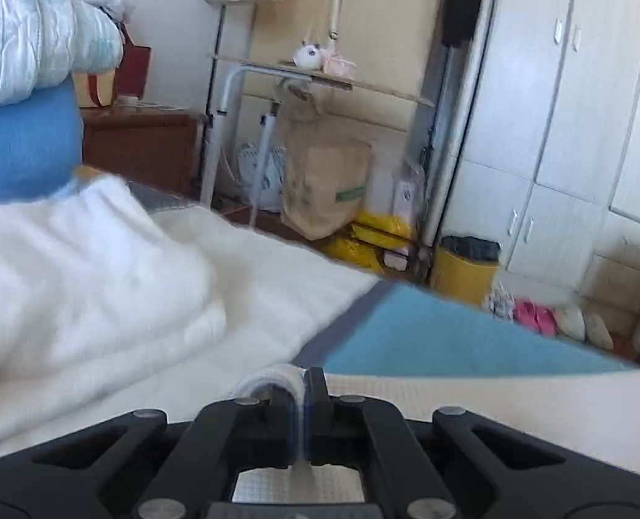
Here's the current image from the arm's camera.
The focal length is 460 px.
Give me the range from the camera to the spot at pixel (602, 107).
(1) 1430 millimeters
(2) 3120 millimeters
1
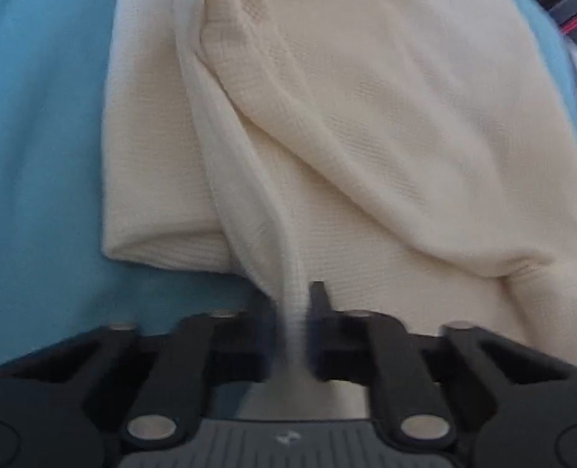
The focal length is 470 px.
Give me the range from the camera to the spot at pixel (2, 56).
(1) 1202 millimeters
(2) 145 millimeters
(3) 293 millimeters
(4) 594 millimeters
2
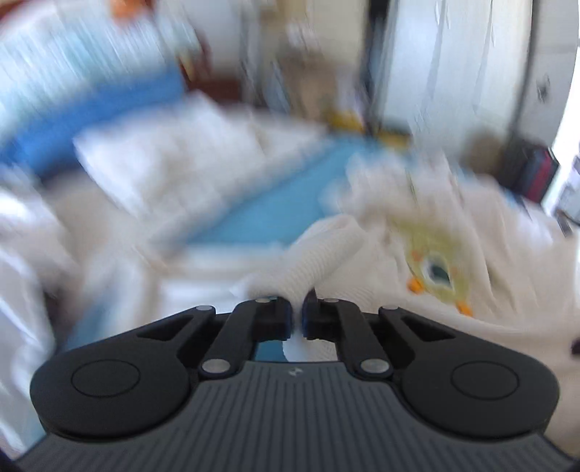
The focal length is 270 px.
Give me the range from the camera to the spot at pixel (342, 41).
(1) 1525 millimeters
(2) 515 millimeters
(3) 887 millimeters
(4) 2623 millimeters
1
